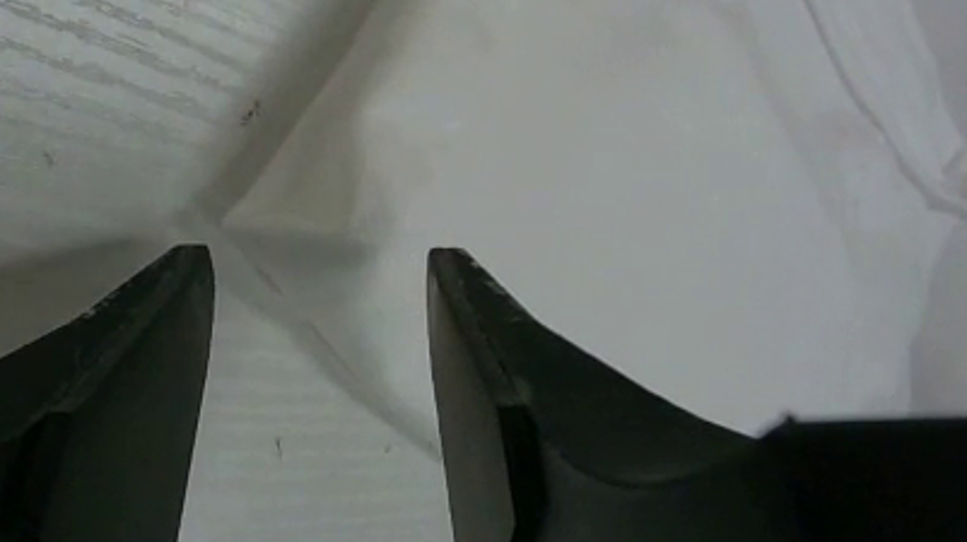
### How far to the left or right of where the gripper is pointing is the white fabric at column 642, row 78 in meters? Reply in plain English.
Roughly 0.082 m right for the white fabric.

